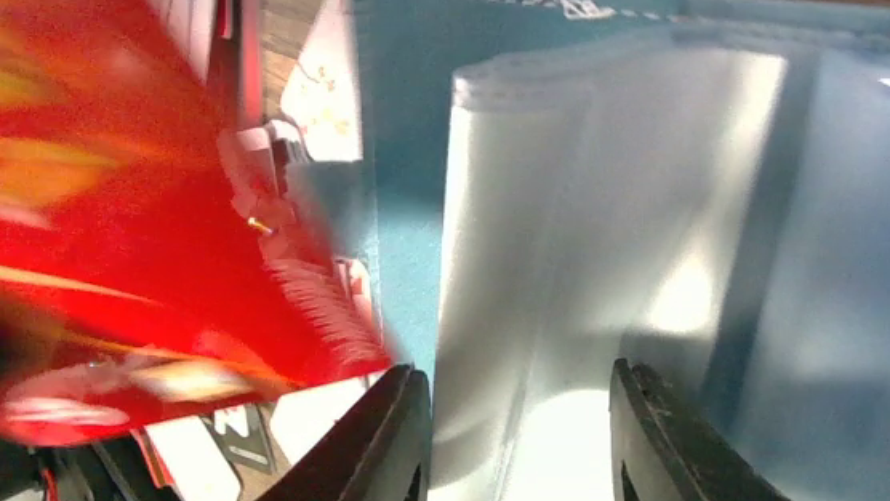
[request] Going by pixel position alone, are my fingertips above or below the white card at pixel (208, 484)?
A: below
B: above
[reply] B: above
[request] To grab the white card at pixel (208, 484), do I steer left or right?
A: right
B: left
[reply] B: left
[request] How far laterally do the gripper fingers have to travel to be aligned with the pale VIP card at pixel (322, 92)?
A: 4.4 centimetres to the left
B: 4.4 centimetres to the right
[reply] A: 4.4 centimetres to the left
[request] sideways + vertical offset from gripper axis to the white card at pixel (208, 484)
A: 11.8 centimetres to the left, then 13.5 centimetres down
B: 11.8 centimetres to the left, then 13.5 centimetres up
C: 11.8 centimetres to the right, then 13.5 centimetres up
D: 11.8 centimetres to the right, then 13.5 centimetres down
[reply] A: 11.8 centimetres to the left, then 13.5 centimetres down
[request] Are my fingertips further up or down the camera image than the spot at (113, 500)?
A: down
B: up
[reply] B: up
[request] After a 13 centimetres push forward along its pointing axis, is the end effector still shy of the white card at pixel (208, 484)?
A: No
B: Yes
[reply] A: No
